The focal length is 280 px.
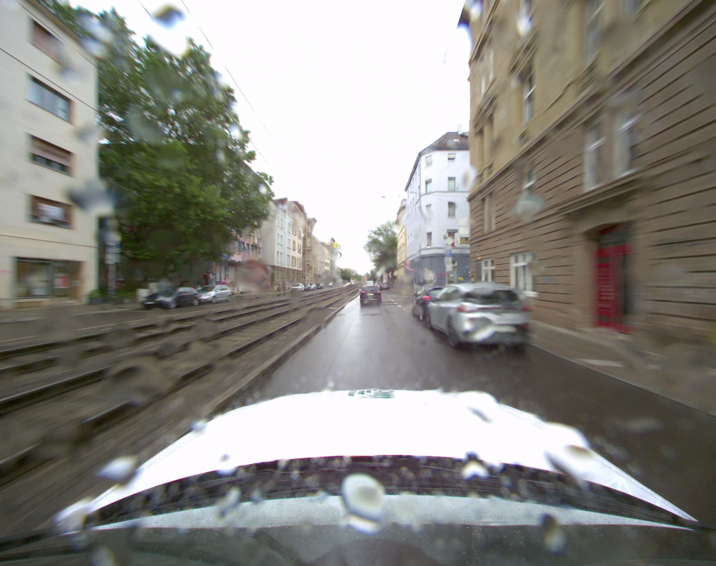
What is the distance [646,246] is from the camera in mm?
6021

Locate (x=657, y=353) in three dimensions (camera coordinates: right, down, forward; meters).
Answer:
(6.15, 1.44, 5.63)

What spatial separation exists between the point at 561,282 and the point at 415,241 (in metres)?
30.6

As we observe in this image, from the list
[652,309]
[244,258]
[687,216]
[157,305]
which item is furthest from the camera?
[244,258]

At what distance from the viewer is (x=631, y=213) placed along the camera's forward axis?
20.3 feet

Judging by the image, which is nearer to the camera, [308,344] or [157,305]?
[308,344]

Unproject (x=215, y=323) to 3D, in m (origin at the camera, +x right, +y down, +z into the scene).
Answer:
(-5.41, 1.52, 10.92)

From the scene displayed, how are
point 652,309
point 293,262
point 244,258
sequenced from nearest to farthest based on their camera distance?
point 652,309, point 244,258, point 293,262

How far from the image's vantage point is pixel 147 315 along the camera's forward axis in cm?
1518

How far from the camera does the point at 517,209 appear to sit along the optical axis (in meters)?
11.5

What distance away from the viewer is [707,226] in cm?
487

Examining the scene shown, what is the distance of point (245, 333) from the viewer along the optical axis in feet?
30.6

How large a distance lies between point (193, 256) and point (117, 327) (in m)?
20.3

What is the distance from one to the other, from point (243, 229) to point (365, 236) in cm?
4985

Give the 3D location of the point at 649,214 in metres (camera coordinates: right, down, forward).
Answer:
(6.32, -1.46, 5.93)

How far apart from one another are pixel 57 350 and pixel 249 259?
3620 cm

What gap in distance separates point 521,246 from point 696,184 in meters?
6.27

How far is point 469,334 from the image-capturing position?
6151mm

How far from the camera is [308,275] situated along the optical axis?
75.0m

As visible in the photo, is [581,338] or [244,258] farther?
[244,258]

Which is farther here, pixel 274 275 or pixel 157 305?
pixel 274 275

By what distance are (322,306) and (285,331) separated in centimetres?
1133

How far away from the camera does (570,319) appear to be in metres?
8.34
